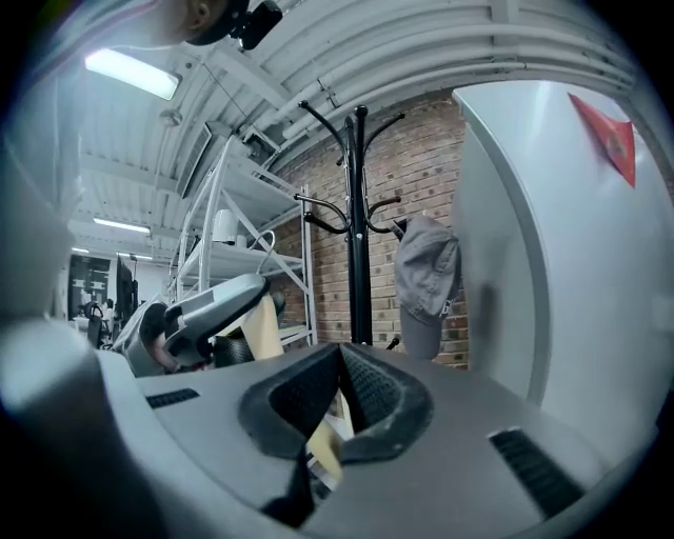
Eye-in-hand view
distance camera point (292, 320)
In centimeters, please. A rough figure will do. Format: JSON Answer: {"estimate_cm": 116}
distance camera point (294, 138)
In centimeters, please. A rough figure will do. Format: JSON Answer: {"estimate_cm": 112}
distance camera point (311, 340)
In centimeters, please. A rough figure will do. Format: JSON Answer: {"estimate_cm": 92}
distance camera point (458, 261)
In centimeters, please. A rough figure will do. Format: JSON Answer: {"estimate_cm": 24}
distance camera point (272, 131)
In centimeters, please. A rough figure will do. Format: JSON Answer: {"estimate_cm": 114}
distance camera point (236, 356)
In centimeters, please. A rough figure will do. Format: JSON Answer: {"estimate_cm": 13}
